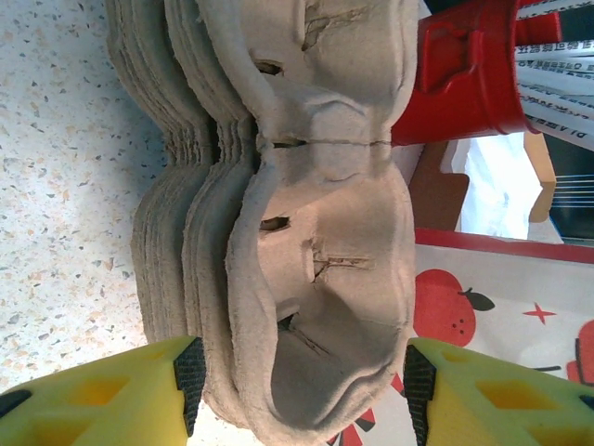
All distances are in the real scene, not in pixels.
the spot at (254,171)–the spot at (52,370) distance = 5.3 inches
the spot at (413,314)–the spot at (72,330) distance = 6.4 inches
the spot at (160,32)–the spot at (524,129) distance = 8.4 inches
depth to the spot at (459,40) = 8.4 inches
